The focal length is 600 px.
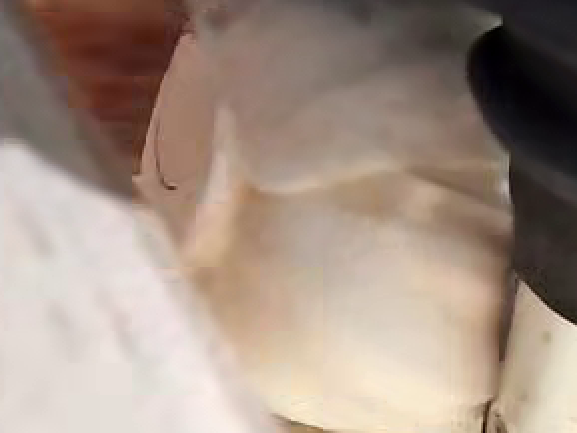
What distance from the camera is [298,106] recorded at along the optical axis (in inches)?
3.48

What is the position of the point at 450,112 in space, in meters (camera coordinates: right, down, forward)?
(0.021, -0.014, 0.078)

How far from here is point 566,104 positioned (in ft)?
0.20

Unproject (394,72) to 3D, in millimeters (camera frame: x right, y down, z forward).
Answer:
(14, -19, 82)

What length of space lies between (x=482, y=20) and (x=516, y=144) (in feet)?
0.08

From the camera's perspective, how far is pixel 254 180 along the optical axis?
0.09m

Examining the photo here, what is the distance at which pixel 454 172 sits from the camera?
7.9cm

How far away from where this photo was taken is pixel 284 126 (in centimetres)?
8.9

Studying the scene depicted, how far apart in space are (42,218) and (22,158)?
0.01 m

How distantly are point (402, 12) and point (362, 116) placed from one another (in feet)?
0.05

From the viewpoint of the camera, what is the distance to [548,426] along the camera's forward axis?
0.233 feet

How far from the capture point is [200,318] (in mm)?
87

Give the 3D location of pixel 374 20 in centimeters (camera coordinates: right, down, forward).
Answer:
(1.2, -2.7, 8.3)

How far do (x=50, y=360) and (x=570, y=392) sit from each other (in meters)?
0.06

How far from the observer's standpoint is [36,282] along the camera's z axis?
3.10 inches

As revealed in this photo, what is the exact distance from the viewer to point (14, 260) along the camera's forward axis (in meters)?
0.08
